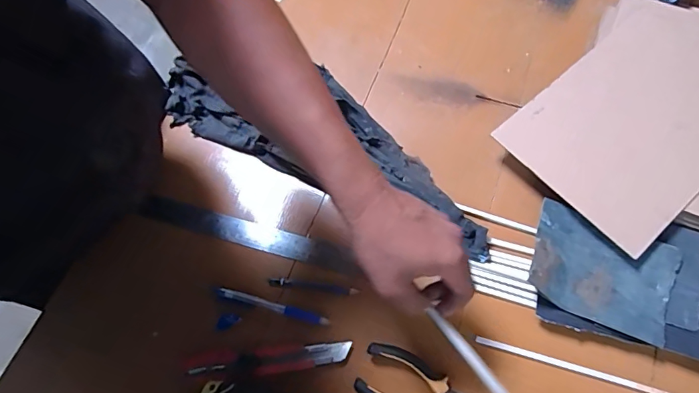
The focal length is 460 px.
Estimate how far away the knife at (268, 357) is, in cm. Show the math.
Edges: (187, 368), (350, 354)
Physical size parallel to the image plane: about 17.1 cm
Apparent size = sqrt((350 - 187)^2 + (368 - 354)^2) = 164 px
Distance = focal length * physical size / apparent size = 460 * 17.1 / 164 = 48.0 cm
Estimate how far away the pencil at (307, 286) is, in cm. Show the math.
Edges: (269, 280), (358, 292)
Physical size parallel to the image plane: about 10.1 cm
Apparent size = sqrt((358 - 269)^2 + (292 - 280)^2) = 90 px
Distance = focal length * physical size / apparent size = 460 * 10.1 / 90 = 51.6 cm
